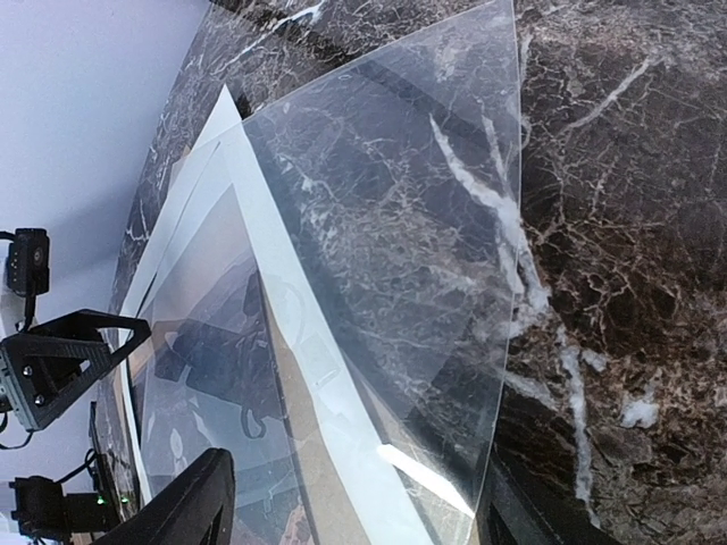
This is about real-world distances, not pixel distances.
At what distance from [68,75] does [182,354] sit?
44.6 cm

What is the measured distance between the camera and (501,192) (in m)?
0.107

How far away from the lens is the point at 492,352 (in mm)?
102

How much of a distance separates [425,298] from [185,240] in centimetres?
20.8

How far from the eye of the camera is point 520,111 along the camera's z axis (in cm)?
10.5

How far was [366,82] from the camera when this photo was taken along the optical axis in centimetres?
15.8

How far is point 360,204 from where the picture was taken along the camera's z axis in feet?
0.486

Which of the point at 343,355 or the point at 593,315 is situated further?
the point at 343,355

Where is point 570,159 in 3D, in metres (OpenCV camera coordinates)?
(0.060, -0.031, 0.092)

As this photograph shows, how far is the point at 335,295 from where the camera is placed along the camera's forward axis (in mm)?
150

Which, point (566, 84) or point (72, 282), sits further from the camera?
point (72, 282)

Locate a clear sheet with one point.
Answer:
(386, 193)

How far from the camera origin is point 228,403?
19.0 centimetres

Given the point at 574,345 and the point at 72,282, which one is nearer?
the point at 574,345

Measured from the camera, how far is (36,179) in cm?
40.9

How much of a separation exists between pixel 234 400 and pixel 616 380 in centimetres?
17.0

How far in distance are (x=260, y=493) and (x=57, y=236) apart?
0.514 m

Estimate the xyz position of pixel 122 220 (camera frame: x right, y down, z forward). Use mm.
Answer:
(-348, -79, 513)
